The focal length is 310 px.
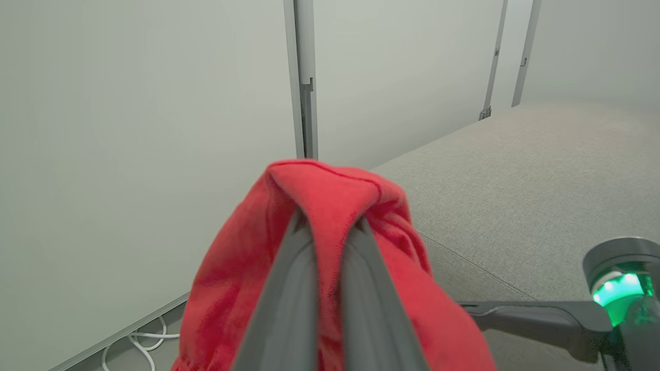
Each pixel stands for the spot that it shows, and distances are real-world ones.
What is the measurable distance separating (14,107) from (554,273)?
2.420ft

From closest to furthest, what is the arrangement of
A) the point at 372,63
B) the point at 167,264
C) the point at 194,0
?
the point at 194,0
the point at 167,264
the point at 372,63

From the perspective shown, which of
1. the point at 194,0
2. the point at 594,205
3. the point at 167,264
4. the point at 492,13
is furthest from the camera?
the point at 492,13

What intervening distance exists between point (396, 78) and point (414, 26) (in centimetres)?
16.4

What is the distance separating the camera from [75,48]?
1.407ft

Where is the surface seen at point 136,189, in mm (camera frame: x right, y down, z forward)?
(-350, 7, 561)

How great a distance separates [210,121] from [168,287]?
0.371m

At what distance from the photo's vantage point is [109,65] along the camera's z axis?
0.464 meters

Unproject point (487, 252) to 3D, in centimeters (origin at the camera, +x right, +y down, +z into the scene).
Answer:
(20.8, 8.8, 40.6)

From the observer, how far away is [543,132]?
0.693 m

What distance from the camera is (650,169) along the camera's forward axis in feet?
1.731

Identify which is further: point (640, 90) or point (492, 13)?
point (492, 13)

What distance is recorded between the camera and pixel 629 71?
958 millimetres

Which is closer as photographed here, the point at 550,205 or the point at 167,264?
the point at 550,205

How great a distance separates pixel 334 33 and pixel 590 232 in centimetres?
63.8

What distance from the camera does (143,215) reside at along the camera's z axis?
0.585 metres

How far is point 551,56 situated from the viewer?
1148 mm

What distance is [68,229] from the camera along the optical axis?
20.10 inches

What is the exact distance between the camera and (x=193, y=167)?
61.9cm

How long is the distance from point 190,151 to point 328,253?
60.2cm

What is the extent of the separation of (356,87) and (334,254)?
32.53 inches

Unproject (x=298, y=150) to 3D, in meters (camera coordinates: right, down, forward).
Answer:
(-0.081, -0.091, 0.791)
